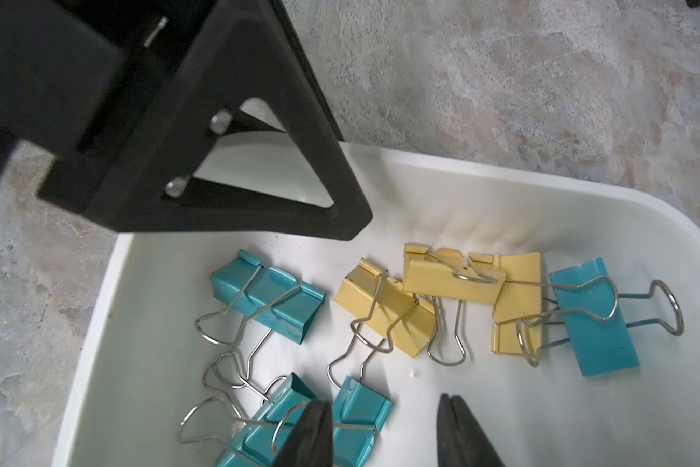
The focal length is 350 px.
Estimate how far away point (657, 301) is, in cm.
15.9
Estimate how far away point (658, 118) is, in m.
0.244
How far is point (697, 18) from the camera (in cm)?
27.8
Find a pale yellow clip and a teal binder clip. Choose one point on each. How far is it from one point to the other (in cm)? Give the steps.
Pale yellow clip: at (438, 273), depth ≈ 17.9 cm
Teal binder clip: at (265, 293), depth ≈ 18.0 cm
Difference in the image plane ≈ 8.9 cm
Depth difference = 18.0 - 17.9 = 0.1 cm
Straight-line distance = √(difference in the image plane² + depth difference²) = √(8.9² + 0.1²) = 8.9 cm
